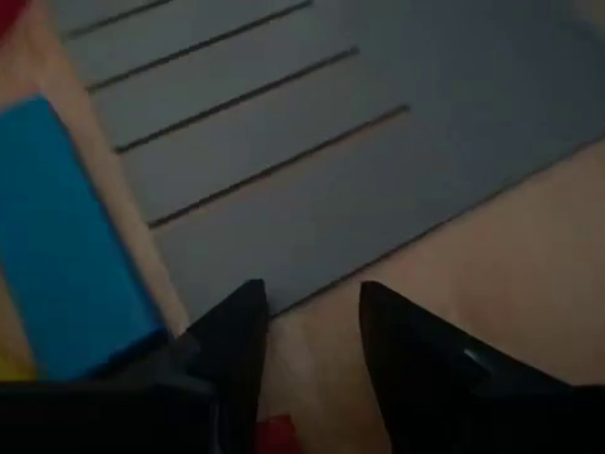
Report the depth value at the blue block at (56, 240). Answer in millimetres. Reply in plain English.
The blue block at (56, 240) is at a depth of 109 millimetres.
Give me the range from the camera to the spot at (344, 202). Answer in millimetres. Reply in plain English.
The z-distance from the camera to the spot at (344, 202) is 133 millimetres.
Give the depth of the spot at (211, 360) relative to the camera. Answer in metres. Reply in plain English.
Along the camera's viewing axis, the spot at (211, 360) is 0.063 metres out.
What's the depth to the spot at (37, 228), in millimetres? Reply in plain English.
Along the camera's viewing axis, the spot at (37, 228) is 110 millimetres out.
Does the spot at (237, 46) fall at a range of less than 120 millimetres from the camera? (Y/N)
N
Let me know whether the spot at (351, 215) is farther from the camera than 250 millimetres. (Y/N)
N
